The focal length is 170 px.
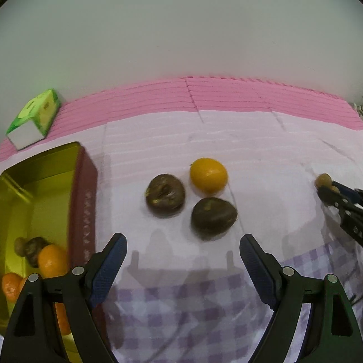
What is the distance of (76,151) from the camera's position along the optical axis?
179 millimetres

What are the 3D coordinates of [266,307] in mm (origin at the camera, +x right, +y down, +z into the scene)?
(81, 118, 115)

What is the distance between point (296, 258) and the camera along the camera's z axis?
0.456ft

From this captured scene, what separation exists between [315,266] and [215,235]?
130mm

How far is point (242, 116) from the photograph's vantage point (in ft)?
0.870

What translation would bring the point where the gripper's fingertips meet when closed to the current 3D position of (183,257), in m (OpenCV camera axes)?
(0.001, 0.030, 0.019)

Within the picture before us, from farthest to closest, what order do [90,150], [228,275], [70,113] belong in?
[70,113]
[90,150]
[228,275]

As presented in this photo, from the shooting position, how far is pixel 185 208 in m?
0.176

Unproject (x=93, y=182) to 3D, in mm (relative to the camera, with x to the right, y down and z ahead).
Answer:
(-104, 0, 186)

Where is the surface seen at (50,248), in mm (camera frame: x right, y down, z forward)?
(-125, 62, 119)

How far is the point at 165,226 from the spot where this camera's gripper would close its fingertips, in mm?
41

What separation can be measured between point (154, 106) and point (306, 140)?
0.277m

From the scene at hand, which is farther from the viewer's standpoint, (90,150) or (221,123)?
(221,123)

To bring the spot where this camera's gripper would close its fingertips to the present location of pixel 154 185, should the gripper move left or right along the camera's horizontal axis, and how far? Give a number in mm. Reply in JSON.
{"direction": "left", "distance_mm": 27}

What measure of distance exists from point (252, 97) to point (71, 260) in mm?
386

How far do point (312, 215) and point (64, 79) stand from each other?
0.530 meters

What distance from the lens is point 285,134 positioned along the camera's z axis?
9.53 inches

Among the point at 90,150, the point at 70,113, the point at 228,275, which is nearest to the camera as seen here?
the point at 228,275

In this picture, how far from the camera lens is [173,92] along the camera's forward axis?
306 millimetres

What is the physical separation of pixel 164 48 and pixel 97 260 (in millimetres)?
384

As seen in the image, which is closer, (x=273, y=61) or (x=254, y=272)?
(x=254, y=272)

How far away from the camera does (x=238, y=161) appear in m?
0.209

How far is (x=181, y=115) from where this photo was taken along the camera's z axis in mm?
263

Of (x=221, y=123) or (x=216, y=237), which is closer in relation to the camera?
(x=216, y=237)

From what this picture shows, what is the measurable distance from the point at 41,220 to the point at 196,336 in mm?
225

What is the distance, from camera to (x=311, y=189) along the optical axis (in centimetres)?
18.4

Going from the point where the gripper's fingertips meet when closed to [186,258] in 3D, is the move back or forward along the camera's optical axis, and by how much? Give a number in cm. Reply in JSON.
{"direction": "forward", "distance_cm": 1.9}
